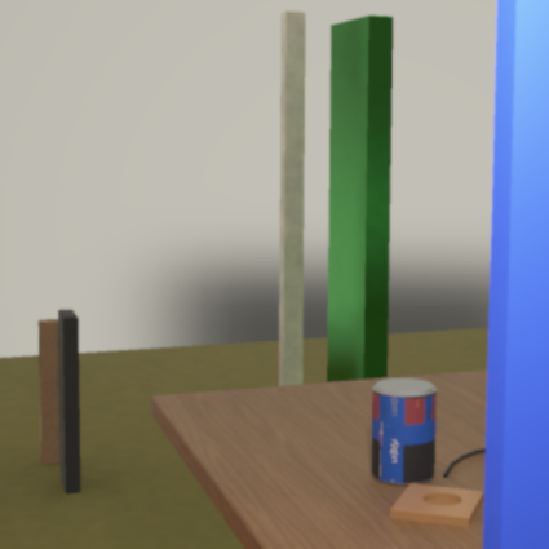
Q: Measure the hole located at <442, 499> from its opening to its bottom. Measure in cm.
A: Around 0.7 centimeters.
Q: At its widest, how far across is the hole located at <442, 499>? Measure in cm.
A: Around 4.2 centimeters.
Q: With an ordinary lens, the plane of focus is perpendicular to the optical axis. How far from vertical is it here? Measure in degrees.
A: Around 8 degrees.
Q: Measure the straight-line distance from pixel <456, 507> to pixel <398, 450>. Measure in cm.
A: Around 11.1 centimeters.
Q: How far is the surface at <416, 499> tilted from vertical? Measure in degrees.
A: Around 89 degrees.
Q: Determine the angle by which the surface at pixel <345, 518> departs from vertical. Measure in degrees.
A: Around 90 degrees.
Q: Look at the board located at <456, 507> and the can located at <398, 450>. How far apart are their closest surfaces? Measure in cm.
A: Around 1.3 centimeters.
